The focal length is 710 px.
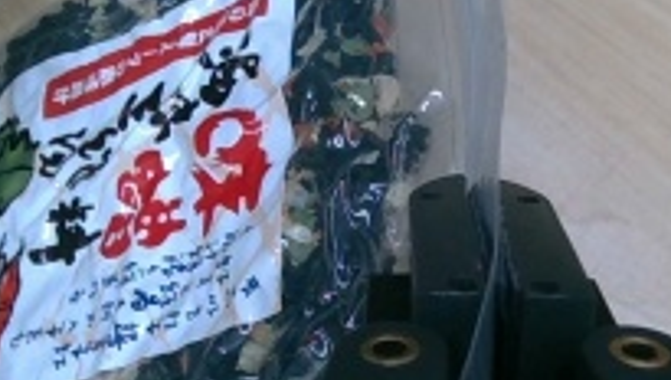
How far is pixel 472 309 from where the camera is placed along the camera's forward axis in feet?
0.263

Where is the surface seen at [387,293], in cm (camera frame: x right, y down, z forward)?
(0.7, 1.3, 9.2)

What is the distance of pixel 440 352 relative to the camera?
7.1cm

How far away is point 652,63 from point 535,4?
46mm

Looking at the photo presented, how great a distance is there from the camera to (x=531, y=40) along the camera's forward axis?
9.53 inches

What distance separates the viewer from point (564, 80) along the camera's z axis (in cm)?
23.4

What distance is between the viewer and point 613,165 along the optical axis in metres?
0.217

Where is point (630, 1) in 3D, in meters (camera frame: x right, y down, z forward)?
(0.105, -0.067, 0.245)

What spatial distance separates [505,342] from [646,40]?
190 millimetres

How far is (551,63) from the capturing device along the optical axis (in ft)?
0.777

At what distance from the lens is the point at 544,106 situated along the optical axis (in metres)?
0.230

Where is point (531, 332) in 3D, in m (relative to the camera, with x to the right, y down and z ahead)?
(0.022, 0.016, 0.077)

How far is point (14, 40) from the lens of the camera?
0.828ft

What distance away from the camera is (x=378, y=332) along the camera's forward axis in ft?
0.248
